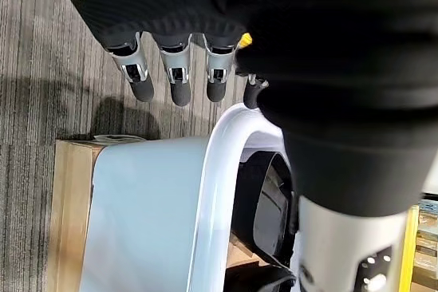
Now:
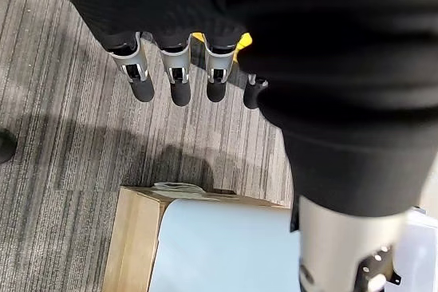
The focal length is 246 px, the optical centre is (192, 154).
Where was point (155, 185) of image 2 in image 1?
[96, 138]
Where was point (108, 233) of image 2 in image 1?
[49, 186]
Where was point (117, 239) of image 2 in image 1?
[58, 190]
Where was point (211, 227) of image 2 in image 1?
[134, 163]
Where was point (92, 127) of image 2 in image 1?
[13, 76]
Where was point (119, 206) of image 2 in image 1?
[56, 159]
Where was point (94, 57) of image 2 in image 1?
out of view
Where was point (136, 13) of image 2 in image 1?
on the gripper
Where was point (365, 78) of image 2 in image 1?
on the gripper
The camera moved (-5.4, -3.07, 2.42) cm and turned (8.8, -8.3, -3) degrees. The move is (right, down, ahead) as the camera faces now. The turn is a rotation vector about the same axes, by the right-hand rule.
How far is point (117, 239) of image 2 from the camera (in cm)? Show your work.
Match in image 1: (58, 190)
Lens distortion: small
With the camera's turn undone = (58, 190) rotated by (-8.8, 8.3, 3) degrees = (95, 220)
Disparity in x = 95 - 117 = -22 px
Pixels from centre = 95 - 192 = -97 px
Depth = (focal length × move right - pixels from centre × move ahead) / disparity = (246 × (-5.4) - (-97) × 2.42) / (-22) = (-1328.4 - (-234.74)) / (-22) = -1093.66 / (-22) = 49.7 cm
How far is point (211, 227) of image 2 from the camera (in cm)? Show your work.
Match in image 1: (134, 163)
Lens distortion: small
With the camera's turn undone = (134, 163) rotated by (-8.8, 8.3, 3) degrees = (169, 199)
Disparity in x = 169 - 211 = -42 px
Pixels from centre = 169 - 192 = -23 px
Depth = (focal length × move right - pixels from centre × move ahead) / disparity = (246 × (-5.4) - (-23) × 2.42) / (-42) = (-1328.4 - (-55.66)) / (-42) = -1272.74 / (-42) = 30.3 cm
